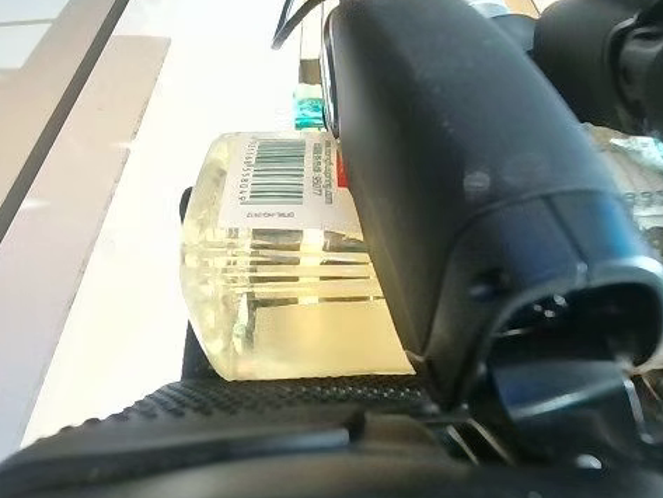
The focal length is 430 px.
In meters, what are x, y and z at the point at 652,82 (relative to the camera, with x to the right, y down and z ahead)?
(0.065, -0.034, 0.087)

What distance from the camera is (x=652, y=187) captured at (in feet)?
0.27

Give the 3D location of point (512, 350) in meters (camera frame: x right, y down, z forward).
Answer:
(0.022, 0.012, 0.055)

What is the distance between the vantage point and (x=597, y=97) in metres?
0.10

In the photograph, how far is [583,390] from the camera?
0.05m

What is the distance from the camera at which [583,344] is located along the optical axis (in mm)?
54

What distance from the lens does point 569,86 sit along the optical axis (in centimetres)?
11.0

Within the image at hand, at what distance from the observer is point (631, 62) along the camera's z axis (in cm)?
9.1

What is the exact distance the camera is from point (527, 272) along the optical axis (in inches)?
1.86

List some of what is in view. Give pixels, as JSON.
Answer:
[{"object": "bottle", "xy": [279, 264]}]

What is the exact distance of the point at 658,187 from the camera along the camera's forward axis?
0.264 feet
